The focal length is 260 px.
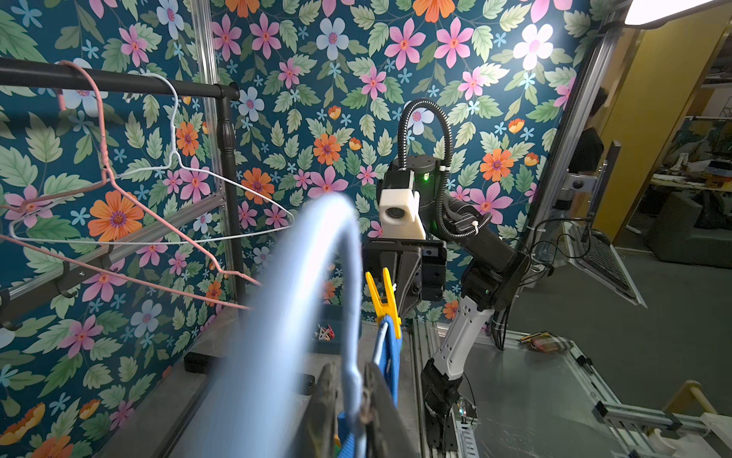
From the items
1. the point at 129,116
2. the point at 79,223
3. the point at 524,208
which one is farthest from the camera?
the point at 524,208

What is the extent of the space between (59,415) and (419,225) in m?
0.781

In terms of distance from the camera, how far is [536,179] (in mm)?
772

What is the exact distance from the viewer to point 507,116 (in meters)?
0.720

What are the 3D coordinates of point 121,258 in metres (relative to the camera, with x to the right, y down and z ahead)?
(-0.546, 0.062, 0.601)

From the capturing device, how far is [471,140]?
0.758m

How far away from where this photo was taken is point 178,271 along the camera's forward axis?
0.781 m

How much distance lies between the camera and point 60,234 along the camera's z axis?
0.477 m

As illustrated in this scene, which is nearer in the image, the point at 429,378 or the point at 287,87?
the point at 429,378

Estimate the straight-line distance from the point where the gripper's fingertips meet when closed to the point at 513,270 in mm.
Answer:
527

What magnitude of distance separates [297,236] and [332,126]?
2.692 feet

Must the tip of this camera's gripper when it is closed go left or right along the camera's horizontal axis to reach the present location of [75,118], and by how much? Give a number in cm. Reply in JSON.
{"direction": "left", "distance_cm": 52.1}

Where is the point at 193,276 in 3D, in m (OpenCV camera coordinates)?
(-0.529, 0.140, 0.844)

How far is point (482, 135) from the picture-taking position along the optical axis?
2.454 feet

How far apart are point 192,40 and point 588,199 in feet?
3.860

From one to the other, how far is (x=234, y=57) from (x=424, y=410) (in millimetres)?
1117

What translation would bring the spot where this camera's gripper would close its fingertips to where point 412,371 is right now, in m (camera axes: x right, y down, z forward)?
(0.189, 0.374, 0.726)

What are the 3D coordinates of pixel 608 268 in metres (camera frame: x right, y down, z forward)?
(0.757, 0.106, 0.757)

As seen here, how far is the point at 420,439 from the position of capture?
0.646 metres

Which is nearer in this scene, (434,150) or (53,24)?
(53,24)

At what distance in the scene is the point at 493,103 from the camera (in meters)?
0.714

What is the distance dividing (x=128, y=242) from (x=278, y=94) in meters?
0.549

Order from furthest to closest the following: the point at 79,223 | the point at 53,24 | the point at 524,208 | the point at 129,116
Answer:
the point at 524,208, the point at 129,116, the point at 79,223, the point at 53,24

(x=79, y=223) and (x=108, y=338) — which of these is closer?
(x=79, y=223)

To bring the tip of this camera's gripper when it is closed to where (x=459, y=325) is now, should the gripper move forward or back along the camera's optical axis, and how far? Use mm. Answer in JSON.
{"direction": "forward", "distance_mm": 504}

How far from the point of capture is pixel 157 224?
675mm

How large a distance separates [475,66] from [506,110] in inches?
5.68
